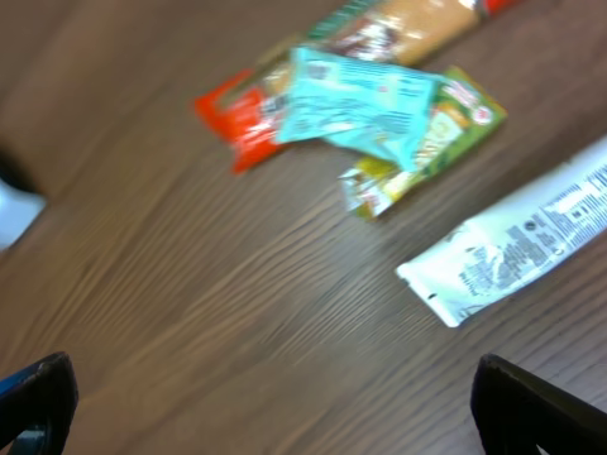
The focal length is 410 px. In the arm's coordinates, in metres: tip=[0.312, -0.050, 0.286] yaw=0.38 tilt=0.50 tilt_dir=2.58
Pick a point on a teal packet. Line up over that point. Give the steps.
Teal packet: pixel (358, 101)
Where the gripper would land: (371, 255)
Gap right in the image ≈ -0.009 m
Gap up in the image ≈ 0.128 m
Image right, in the arm's axes = (cos(yaw), sin(yaw)) = (cos(0.38), sin(0.38)) = (0.929, 0.371)
Image up, in the arm's axes = (-sin(yaw), cos(yaw)) = (-0.371, 0.929)
Move = gap right * image right + gap up * image up = -0.009 * (0.929, 0.371) + 0.128 * (-0.371, 0.929) = (-0.056, 0.116) m
Goal = tip + move = (0.312, -0.050) + (-0.056, 0.116) = (0.256, 0.066) m
Length of the move = sqrt((-0.056)^2 + 0.116^2) = 0.129 m
Lined up before moving (within 0.02 m)? 0.129 >= 0.02, so no
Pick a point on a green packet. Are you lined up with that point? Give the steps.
Green packet: pixel (468, 114)
Where the gripper would land: (371, 255)
Gap right in the image ≈ 0.074 m
Gap up in the image ≈ 0.115 m
Image right, in the arm's axes = (cos(yaw), sin(yaw)) = (cos(0.38), sin(0.38)) = (0.929, 0.371)
Image up, in the arm's axes = (-sin(yaw), cos(yaw)) = (-0.371, 0.929)
Move = gap right * image right + gap up * image up = 0.074 * (0.929, 0.371) + 0.115 * (-0.371, 0.929) = (0.026, 0.134) m
Goal = tip + move = (0.312, -0.050) + (0.026, 0.134) = (0.338, 0.084) m
Length of the move = sqrt(0.026^2 + 0.134^2) = 0.136 m
Lined up (within 0.02 m)? 0.136 >= 0.02, so no
